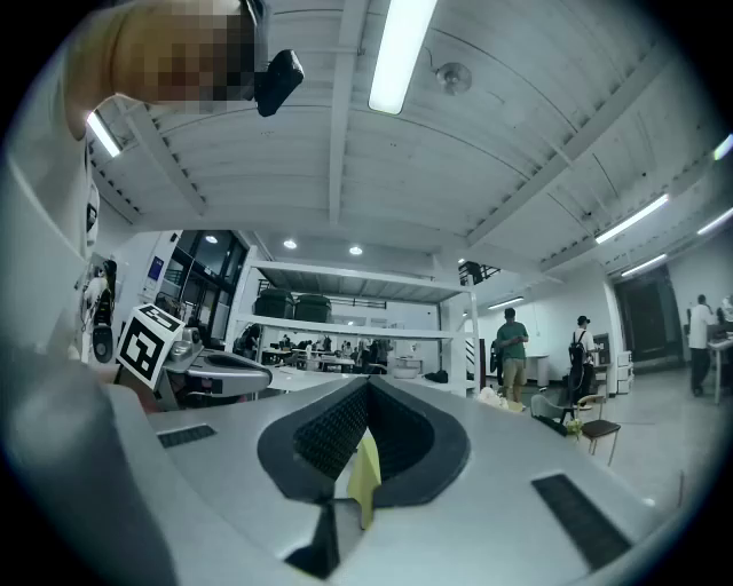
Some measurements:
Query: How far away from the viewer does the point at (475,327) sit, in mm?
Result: It's 1375 millimeters away.
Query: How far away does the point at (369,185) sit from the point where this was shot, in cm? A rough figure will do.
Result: Maybe 167 centimeters.
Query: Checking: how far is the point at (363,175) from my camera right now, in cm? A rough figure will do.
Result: The depth is 155 centimeters.
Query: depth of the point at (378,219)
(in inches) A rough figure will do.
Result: Close to 84 inches.
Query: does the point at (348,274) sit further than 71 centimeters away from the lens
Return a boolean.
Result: True
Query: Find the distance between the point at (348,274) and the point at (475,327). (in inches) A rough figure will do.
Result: approx 47 inches
